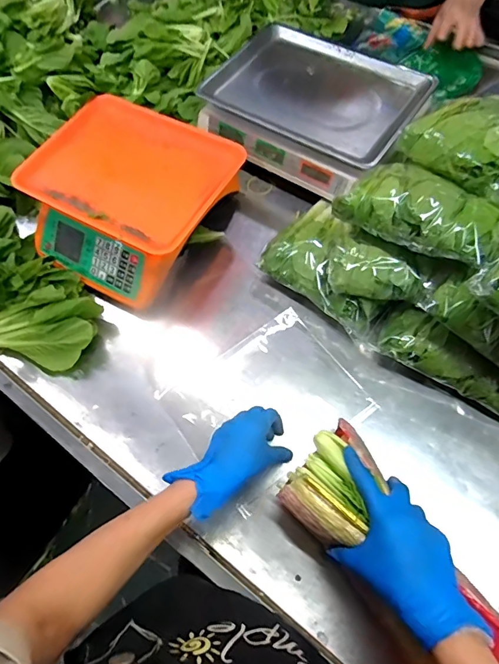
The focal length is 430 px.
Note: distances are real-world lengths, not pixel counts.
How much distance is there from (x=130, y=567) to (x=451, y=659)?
0.948ft

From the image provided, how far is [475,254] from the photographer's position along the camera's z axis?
0.47 meters

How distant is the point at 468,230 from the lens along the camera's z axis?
479 mm

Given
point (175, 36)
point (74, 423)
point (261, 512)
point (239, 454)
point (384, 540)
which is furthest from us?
point (175, 36)

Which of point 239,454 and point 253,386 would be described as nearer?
point 239,454

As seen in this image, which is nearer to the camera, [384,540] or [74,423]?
[384,540]

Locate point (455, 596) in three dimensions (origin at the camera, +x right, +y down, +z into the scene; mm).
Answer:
(173, 222, 359)

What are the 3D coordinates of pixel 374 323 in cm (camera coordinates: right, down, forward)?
(17.9, -1.2, 61.4)

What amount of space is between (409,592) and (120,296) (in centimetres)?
53.4

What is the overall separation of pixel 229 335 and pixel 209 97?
0.44 m

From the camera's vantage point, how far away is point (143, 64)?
864 millimetres

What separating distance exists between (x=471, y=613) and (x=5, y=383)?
605 mm

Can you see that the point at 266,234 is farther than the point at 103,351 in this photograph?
Yes

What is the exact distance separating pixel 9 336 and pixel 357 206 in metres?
0.55

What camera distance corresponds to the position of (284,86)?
0.77 meters

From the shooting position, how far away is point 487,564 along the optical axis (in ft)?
1.67

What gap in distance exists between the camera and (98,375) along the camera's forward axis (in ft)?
2.10

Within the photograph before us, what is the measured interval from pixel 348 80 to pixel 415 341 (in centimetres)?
49.2

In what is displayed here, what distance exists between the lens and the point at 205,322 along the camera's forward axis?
677mm

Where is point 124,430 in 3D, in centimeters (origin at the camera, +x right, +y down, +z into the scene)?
(-17.4, 13.7, 59.8)

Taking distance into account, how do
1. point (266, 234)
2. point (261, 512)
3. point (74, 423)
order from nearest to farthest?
point (261, 512) < point (74, 423) < point (266, 234)

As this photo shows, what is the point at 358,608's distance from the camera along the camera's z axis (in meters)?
0.48

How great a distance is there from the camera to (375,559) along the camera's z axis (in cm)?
40.3
